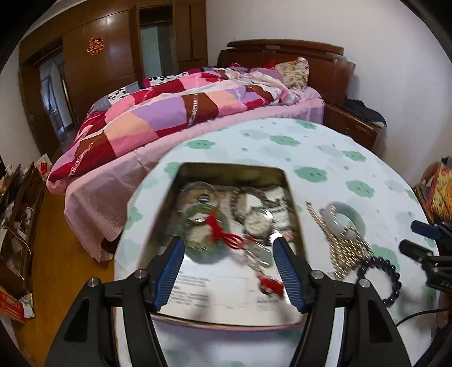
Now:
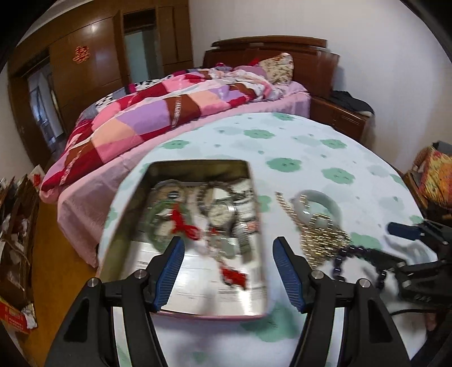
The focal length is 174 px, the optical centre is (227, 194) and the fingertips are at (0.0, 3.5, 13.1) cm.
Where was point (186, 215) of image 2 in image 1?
[221, 221]
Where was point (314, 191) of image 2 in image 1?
[341, 203]
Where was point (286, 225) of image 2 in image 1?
[316, 235]
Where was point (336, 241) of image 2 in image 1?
[360, 252]
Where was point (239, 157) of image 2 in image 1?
[272, 165]
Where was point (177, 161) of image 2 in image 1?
[210, 164]
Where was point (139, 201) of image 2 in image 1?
[168, 202]
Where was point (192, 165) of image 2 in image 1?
[222, 168]
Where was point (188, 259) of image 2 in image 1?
[223, 267]
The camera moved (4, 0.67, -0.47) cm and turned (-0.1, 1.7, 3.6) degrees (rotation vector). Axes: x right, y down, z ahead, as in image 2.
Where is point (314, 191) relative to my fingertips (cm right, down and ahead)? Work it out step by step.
Same point in image 1: (341, 203)
Lens distortion: too large to triangulate
Depth ≈ 23.1 cm
Right of the camera ≈ 12.6 cm
Down from the camera ≈ -0.4 cm
From the fingertips = (right, down, depth) − fingertips = (12.6, -0.4, 23.1) − (0.0, 3.5, 13.1) = (12.6, -3.9, 10.0) cm
Would closing now pinch that exact spot? no
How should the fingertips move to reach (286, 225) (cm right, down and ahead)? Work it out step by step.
Same point in image 1: (316, 235)
Lens distortion: too large to triangulate
Depth ≈ 21.2 cm
Right of the camera ≈ 7.5 cm
Down from the camera ≈ 4.0 cm
From the fingertips = (right, down, depth) − fingertips = (7.5, 4.0, 21.2) − (0.0, 3.5, 13.1) = (7.5, 0.5, 8.1) cm
Would closing now pinch that exact spot? no
